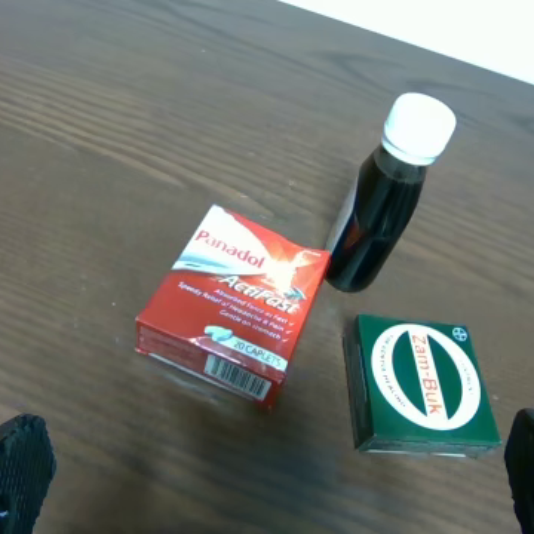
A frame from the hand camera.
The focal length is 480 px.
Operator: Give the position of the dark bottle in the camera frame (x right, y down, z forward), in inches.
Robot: (2.2, -1.3, 9.5)
